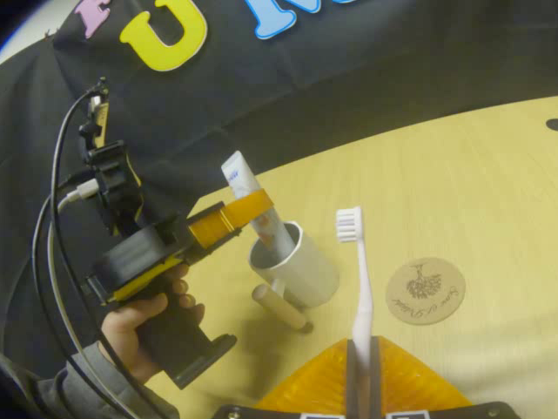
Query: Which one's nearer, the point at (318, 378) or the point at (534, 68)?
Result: I'd say the point at (318, 378).
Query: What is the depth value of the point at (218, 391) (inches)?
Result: 12.1 inches or so.
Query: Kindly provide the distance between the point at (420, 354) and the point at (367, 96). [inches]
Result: Best guess: 22.5 inches.
